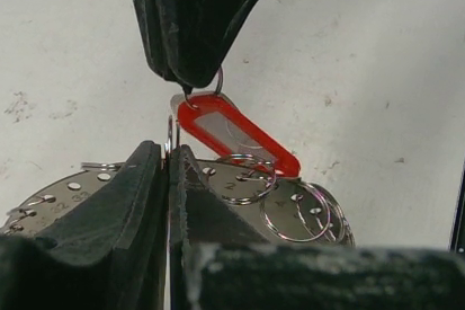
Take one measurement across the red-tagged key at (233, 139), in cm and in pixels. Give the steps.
Real span ~ 1.4 cm
Edge pixels: (223, 155), (248, 119)
Span in pixels = sqrt((248 - 223)**2 + (155 - 119)**2) = 44 px
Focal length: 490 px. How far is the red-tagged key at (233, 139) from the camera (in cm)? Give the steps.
Distance from the camera = focal length * real span / span in pixels = 490 * 1.4 / 44 = 15.6 cm
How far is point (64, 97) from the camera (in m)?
0.433
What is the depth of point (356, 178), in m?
0.325
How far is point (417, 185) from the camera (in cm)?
31.3
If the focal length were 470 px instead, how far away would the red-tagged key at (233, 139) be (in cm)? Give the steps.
Distance from the camera = focal length * real span / span in pixels = 470 * 1.4 / 44 = 15.0 cm
